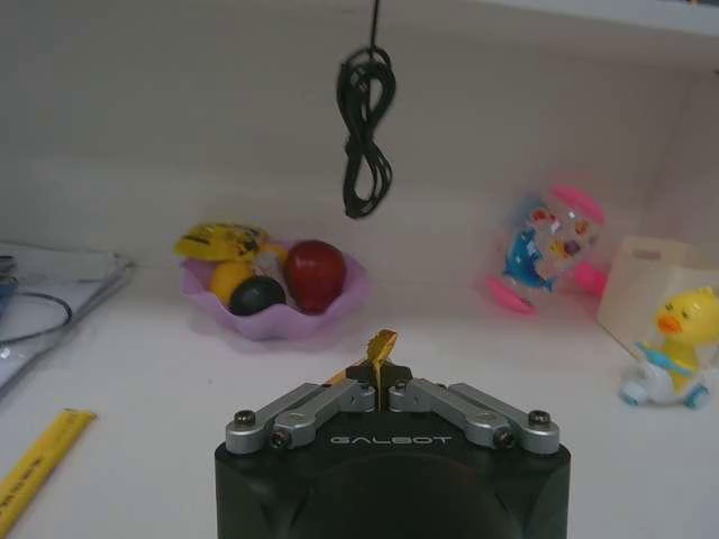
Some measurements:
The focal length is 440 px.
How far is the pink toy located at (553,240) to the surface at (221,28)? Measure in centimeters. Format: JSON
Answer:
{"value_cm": 47.4}
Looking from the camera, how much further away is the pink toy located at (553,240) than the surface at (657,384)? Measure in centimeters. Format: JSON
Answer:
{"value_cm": 12.9}
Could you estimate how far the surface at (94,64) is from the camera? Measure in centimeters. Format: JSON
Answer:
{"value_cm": 51.2}
